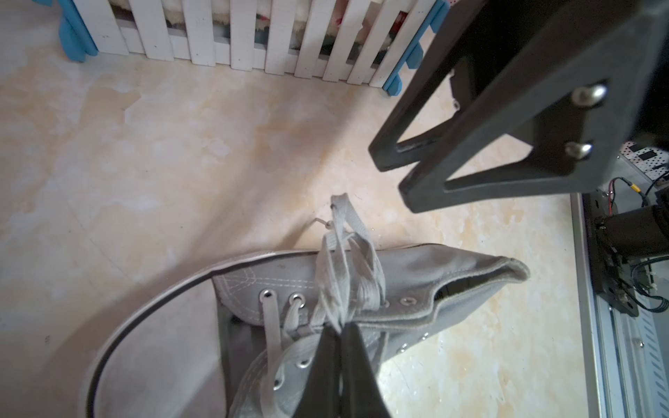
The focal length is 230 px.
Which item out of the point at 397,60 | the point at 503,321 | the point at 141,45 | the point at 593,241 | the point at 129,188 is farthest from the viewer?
the point at 593,241

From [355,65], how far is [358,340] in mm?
258

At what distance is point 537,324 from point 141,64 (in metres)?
0.444

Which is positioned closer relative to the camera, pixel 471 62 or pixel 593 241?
pixel 471 62

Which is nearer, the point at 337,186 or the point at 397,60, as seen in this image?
the point at 337,186

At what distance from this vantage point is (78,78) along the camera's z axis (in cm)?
17.0

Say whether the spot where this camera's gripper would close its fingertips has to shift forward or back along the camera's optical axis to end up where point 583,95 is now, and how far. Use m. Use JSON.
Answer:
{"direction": "back", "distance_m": 0.022}

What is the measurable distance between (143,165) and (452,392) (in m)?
0.287

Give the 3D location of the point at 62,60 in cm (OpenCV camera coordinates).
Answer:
(-20.1, -10.0, 17.1)

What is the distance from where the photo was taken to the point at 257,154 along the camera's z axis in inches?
7.93

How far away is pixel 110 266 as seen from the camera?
0.458ft

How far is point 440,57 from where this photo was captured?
4.17 inches

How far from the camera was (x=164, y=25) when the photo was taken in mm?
180

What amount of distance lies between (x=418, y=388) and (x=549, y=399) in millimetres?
150

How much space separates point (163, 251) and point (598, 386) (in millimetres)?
429

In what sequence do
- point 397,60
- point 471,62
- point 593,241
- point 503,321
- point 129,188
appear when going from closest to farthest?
point 471,62
point 129,188
point 503,321
point 397,60
point 593,241

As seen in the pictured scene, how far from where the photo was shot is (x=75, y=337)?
124mm

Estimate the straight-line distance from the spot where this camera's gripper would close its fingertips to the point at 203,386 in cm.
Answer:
7.7

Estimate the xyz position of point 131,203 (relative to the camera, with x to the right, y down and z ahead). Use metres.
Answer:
(-0.137, -0.002, 0.155)

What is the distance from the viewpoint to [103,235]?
0.144 metres

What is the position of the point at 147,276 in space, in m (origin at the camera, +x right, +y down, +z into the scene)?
(-0.117, 0.040, 0.145)

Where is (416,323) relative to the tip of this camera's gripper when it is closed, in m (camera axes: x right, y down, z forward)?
(0.042, 0.008, 0.030)

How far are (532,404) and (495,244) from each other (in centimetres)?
14.2

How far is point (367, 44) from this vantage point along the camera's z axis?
23.8 cm

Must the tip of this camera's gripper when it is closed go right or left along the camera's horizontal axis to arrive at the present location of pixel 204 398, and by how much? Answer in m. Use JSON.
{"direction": "left", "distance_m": 0.066}

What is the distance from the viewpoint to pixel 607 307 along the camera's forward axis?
30.7 centimetres

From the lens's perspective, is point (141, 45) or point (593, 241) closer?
point (141, 45)
